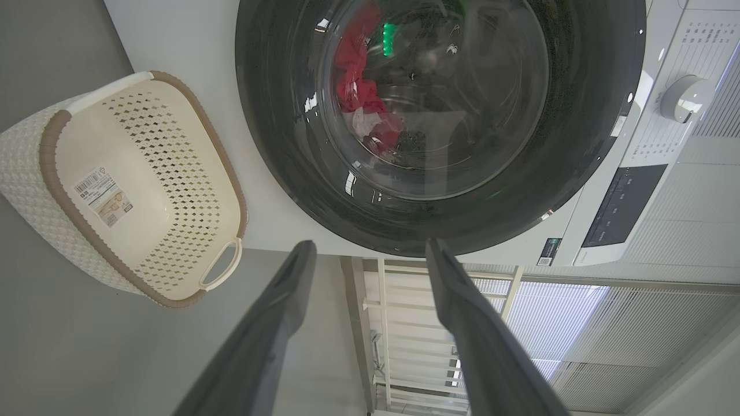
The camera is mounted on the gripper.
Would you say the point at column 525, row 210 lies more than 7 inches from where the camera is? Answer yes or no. Yes
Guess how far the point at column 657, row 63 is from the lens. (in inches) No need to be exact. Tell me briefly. Maybe 12 inches.
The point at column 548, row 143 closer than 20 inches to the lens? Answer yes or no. Yes
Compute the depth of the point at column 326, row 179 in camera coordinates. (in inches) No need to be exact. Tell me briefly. I'd estimate 16 inches.
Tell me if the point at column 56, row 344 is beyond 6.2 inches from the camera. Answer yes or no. Yes
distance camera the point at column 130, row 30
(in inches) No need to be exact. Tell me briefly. About 15 inches from the camera.
